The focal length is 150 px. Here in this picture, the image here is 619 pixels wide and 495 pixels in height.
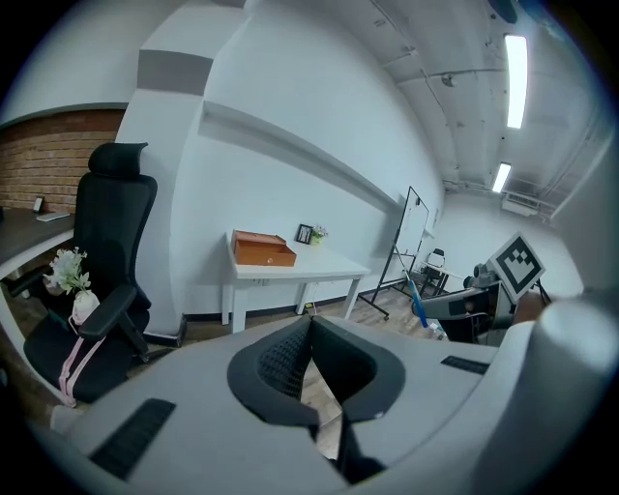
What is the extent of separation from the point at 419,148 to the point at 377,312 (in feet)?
10.46

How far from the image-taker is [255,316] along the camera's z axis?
56.15 inches

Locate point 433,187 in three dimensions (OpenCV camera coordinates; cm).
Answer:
(326.6, -160.5, 305.8)

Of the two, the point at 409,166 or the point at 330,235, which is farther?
the point at 409,166

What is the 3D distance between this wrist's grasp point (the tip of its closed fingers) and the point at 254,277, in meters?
0.51

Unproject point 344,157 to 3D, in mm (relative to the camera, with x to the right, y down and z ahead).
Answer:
(326, -874, 1267)

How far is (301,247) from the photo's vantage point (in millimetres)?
1192

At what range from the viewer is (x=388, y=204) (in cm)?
221.3

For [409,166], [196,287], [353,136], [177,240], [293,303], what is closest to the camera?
[177,240]

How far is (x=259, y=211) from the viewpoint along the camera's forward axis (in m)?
1.17

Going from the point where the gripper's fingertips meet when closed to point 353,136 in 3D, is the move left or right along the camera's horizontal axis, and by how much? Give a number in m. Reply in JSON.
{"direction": "right", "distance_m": 0.427}

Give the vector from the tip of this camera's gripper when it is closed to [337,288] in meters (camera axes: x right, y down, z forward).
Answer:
(0.362, 0.540, 1.913)

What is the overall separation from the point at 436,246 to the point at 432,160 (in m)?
3.17

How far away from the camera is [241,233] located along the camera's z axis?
0.79m

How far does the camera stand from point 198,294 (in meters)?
1.07

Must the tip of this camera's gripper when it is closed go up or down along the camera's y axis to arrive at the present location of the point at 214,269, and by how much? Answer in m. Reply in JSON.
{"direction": "down", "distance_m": 0.134}

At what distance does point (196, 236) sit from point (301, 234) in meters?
0.90

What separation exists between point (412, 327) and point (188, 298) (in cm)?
303.9

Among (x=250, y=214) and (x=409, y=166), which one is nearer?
(x=250, y=214)

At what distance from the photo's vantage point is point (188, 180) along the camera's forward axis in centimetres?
79.4

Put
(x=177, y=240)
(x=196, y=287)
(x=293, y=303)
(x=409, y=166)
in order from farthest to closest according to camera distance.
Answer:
1. (x=409, y=166)
2. (x=293, y=303)
3. (x=196, y=287)
4. (x=177, y=240)

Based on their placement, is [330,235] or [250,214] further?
[330,235]

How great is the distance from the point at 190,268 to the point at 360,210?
196.6cm

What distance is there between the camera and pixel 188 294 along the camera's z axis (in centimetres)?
101.7

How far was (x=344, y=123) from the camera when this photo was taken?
1.16 m

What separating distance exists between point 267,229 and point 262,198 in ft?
0.89

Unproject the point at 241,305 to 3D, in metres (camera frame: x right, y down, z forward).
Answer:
(-0.305, 0.254, 0.579)
